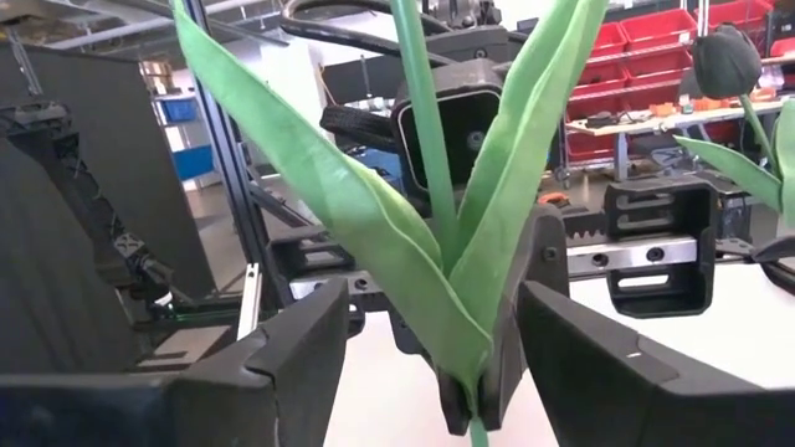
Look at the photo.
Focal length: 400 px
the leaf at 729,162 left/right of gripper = right
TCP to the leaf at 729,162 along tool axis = 166mm
